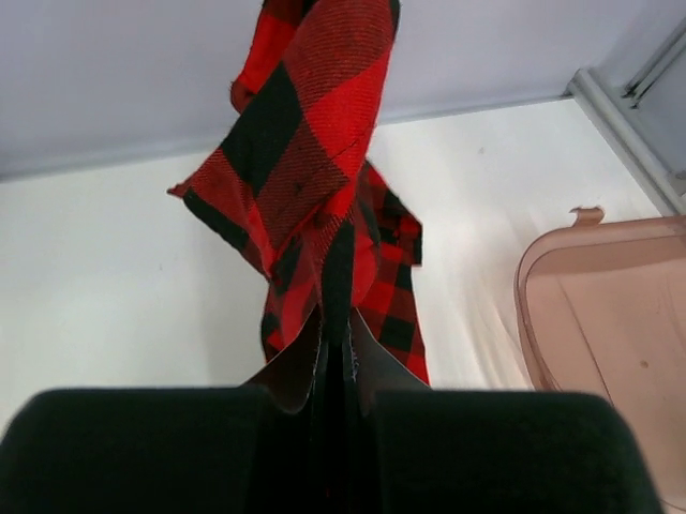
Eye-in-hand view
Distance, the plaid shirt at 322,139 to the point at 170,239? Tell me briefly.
Roughly 51.6 cm in a straight line.
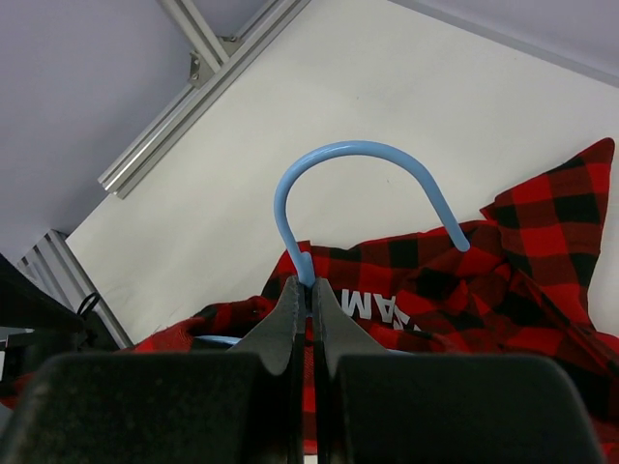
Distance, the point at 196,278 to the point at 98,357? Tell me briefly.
Roughly 56.5 cm in a straight line.
